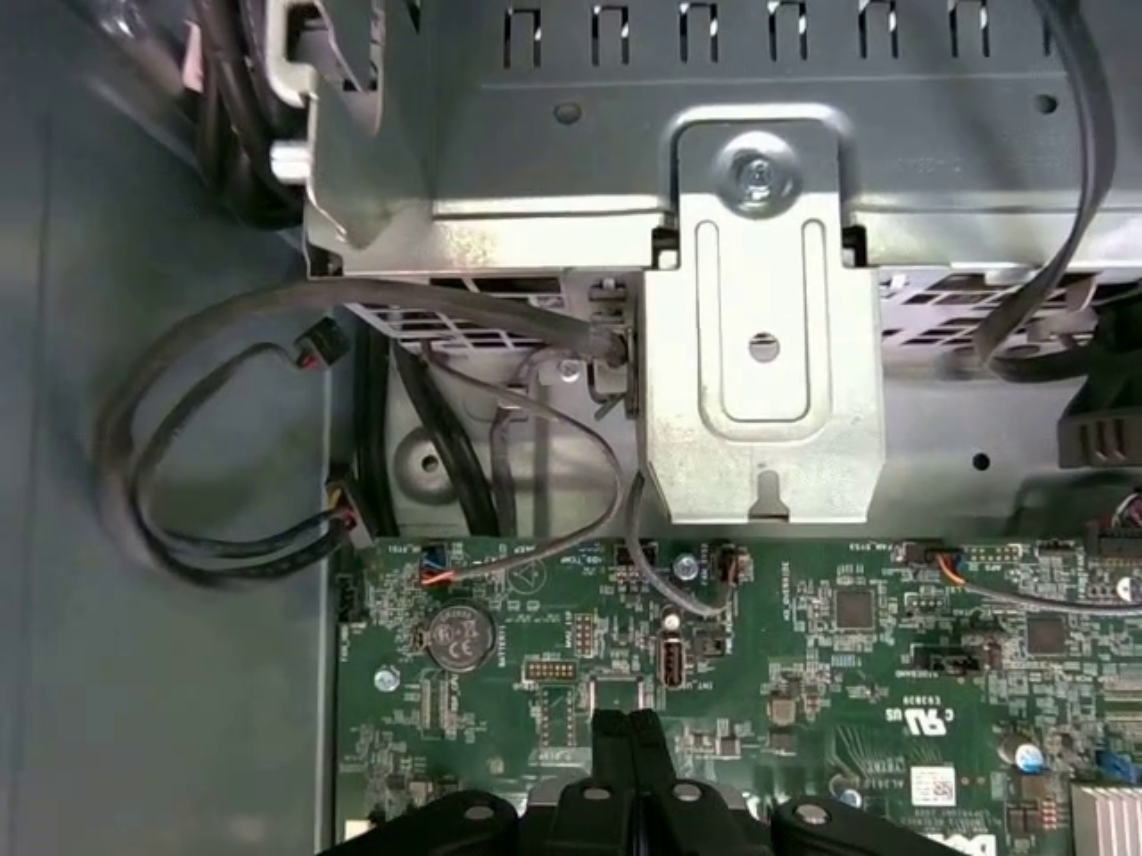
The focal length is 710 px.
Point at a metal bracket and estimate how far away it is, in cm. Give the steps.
Location: (759, 334)
Edge pixels: (762, 122), (762, 516)
Apparent size = 516 − 122 = 394 px
Physical size ≈ 8.2 cm
Depth = focal length × physical size / apparent size = 710 × 8.2 / 394 = 14.8 cm
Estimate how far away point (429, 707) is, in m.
0.221
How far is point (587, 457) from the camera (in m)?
0.239
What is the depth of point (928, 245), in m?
0.145
